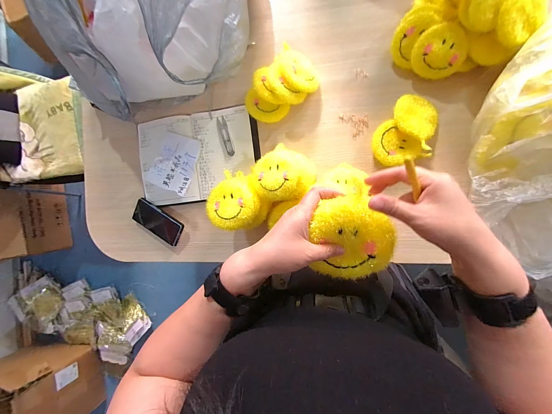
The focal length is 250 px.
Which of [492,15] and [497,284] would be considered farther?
[492,15]

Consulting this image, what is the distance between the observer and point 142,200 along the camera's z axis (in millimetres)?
730

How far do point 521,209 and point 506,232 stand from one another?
6.4 centimetres

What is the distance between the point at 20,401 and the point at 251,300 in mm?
1714

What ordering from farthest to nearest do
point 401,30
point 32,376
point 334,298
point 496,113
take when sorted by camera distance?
point 32,376, point 401,30, point 496,113, point 334,298

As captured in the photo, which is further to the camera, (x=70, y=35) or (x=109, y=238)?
(x=109, y=238)

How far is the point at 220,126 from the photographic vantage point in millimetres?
712

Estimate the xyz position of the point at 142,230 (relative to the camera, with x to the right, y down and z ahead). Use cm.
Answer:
(-40.3, 7.0, 74.9)

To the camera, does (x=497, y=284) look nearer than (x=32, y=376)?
Yes

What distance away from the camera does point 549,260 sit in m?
0.46

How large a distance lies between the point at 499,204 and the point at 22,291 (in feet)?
7.45

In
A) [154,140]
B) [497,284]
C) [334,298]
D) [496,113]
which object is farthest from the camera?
[154,140]

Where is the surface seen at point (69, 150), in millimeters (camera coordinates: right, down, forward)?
(-905, -247, 1089)

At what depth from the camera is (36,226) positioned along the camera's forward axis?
147.6 centimetres

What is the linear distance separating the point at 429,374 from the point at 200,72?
2.076ft

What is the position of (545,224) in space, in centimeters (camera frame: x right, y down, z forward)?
(50.8, 3.2, 46.9)

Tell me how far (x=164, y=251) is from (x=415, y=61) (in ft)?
2.74

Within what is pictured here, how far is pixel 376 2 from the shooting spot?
25.82 inches

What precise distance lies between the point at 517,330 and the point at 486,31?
59.4cm

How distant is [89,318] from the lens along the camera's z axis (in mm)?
1473

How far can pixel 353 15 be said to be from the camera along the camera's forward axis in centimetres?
67.6

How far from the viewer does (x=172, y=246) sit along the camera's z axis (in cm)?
73.0

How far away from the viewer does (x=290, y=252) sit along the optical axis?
28.8 centimetres
